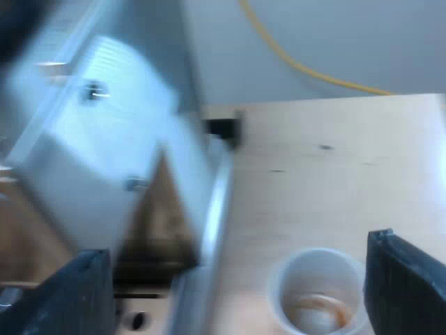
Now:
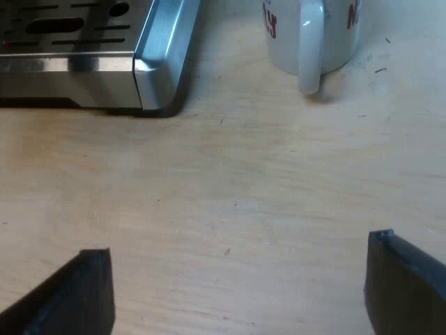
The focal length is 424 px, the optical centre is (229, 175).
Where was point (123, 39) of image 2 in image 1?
out of view
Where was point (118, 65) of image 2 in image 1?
out of view
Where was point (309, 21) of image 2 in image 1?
out of view
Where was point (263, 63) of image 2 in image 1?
out of view
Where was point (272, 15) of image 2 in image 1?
out of view
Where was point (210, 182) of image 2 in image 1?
out of view
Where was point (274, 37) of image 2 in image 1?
out of view
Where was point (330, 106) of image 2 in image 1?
out of view
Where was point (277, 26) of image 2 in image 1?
out of view
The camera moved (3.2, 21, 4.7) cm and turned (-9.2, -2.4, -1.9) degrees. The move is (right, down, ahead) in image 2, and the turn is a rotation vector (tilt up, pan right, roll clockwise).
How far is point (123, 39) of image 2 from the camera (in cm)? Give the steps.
Match in image 1: out of view, so can't triangulate
Estimated depth ~ 34.8 cm
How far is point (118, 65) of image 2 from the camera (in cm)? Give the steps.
Match in image 1: out of view, so can't triangulate
Estimated depth ~ 33.4 cm
